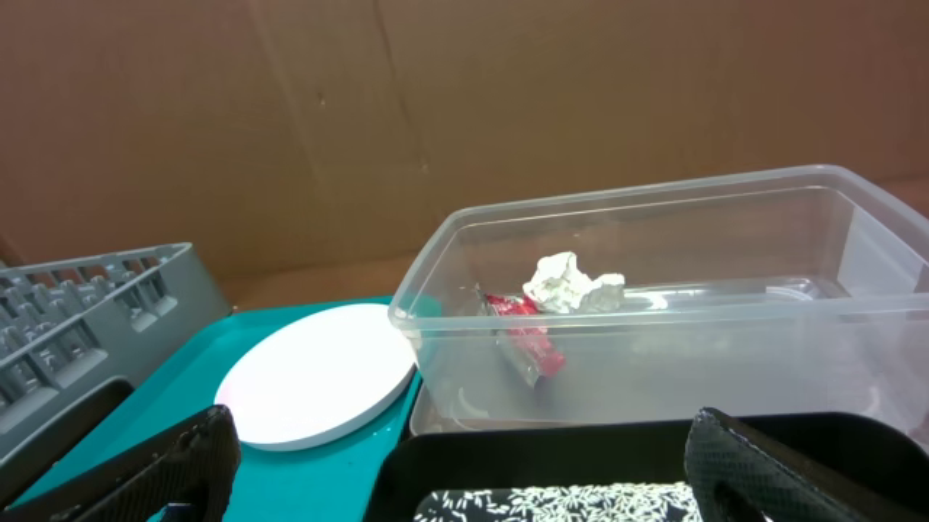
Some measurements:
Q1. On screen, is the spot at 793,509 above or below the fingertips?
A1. Below

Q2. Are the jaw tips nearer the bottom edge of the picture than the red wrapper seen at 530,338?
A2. Yes

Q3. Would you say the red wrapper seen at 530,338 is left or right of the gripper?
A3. Right

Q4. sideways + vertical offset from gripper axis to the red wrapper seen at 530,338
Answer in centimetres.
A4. 4.1 cm to the right, then 8.8 cm down

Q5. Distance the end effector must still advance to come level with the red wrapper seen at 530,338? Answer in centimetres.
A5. 16.3 cm

